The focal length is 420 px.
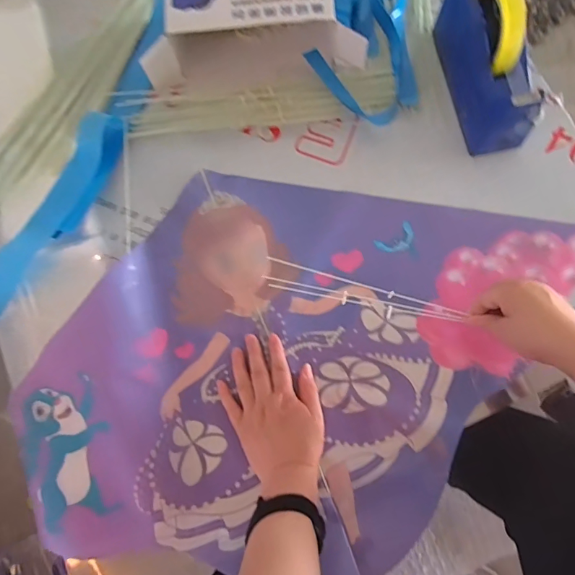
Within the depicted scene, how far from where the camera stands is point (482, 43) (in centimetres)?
49.1

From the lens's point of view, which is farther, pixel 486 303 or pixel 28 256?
pixel 28 256

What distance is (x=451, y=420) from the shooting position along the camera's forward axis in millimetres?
470

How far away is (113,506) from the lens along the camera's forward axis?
0.462 metres

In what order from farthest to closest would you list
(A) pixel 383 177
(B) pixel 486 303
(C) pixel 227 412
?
(A) pixel 383 177
(C) pixel 227 412
(B) pixel 486 303

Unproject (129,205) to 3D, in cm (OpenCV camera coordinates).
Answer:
(-20.3, -10.5, 56.4)

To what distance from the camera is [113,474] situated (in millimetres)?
470

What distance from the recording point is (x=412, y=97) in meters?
0.569

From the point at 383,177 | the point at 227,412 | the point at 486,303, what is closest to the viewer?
the point at 486,303

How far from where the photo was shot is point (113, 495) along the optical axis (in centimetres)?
46.5

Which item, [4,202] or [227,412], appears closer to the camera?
[227,412]

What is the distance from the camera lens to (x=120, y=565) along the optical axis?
0.852 m

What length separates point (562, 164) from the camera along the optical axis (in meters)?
0.534

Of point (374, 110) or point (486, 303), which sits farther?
point (374, 110)

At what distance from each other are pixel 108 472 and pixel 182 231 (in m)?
0.295

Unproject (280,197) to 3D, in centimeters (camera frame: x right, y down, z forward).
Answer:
(-0.8, -11.7, 55.5)

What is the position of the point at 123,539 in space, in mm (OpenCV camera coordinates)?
(-174, 270, 454)

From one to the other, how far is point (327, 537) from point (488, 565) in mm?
598

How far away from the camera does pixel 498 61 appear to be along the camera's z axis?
1.558 feet

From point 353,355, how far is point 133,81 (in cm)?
47.6

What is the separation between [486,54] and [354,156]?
18.9cm

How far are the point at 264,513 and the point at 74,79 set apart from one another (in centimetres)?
61.0

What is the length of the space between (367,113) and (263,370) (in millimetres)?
369
